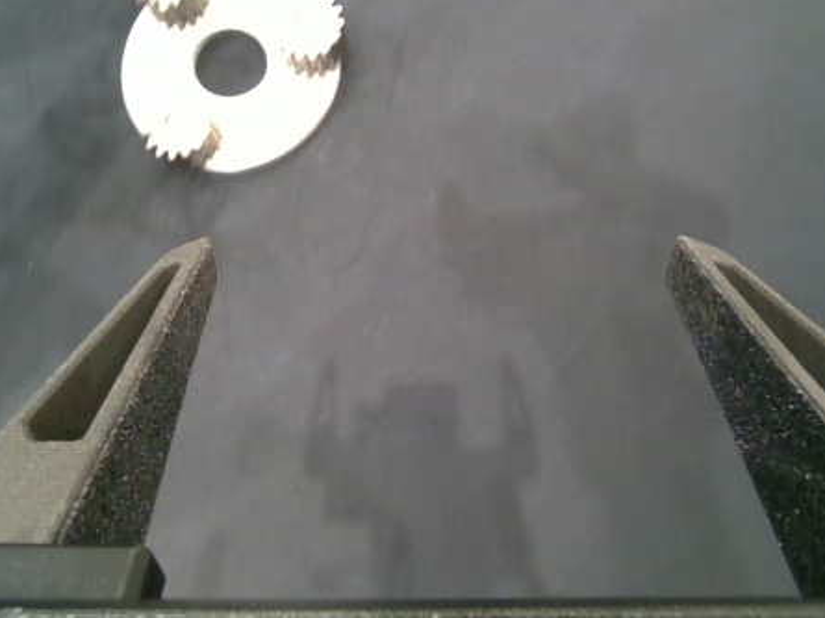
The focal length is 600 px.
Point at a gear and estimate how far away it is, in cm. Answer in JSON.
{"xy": [314, 32], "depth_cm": 36.4}
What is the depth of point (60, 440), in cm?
8.3
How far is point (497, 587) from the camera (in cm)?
33.4
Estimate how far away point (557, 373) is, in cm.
34.8
